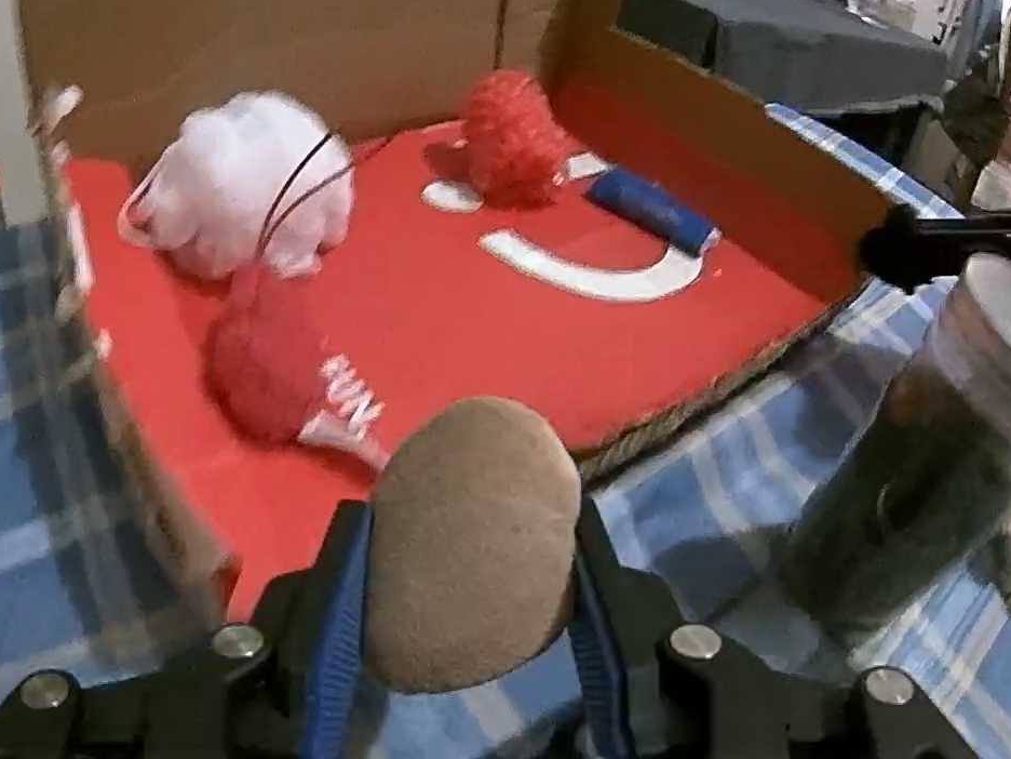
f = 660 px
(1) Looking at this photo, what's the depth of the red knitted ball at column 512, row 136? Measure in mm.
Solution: 333 mm.
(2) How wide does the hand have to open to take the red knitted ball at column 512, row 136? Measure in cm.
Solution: 6.2 cm.
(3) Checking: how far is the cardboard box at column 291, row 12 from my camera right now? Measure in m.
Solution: 0.305 m.
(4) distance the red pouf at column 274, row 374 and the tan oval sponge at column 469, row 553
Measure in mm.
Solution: 123 mm.
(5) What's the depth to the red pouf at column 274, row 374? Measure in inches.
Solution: 8.1 in.
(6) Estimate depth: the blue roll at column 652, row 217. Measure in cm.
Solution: 35.0 cm.
